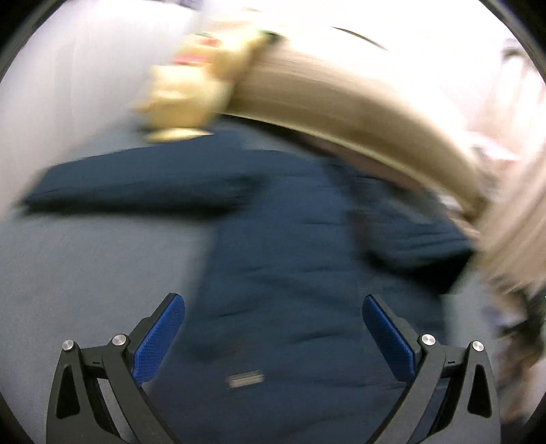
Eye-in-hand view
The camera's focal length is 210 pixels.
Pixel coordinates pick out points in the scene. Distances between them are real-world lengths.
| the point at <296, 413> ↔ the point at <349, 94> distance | 65.3 cm. |
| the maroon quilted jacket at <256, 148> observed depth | Can't see any maroon quilted jacket. |
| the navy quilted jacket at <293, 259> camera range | 25.3 cm. |
